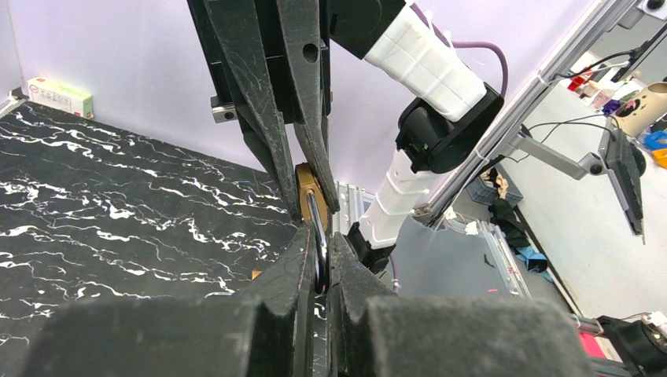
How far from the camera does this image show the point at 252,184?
812 millimetres

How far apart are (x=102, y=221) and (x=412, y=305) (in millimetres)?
698

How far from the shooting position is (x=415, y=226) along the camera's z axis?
0.94 metres

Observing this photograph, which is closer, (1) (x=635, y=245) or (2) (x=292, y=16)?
(2) (x=292, y=16)

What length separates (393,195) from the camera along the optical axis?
537 mm

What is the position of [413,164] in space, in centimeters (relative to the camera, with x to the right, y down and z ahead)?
(12.2, -3.9, 48.2)

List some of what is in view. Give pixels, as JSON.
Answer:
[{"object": "steel shackle", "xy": [321, 236]}]

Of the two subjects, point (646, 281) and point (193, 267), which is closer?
point (193, 267)

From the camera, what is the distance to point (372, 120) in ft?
2.65

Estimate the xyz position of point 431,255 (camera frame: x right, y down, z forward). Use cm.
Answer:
(26.8, 16.5, 87.5)

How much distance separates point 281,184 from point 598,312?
2641mm

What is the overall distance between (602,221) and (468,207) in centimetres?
83.7

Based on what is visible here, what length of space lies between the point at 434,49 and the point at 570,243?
2.60 meters

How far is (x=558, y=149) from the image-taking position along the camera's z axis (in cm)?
264.3

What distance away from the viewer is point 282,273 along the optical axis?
0.300 ft

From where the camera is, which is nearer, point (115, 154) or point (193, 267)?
point (193, 267)

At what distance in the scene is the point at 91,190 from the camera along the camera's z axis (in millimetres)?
635

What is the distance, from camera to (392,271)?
780 millimetres
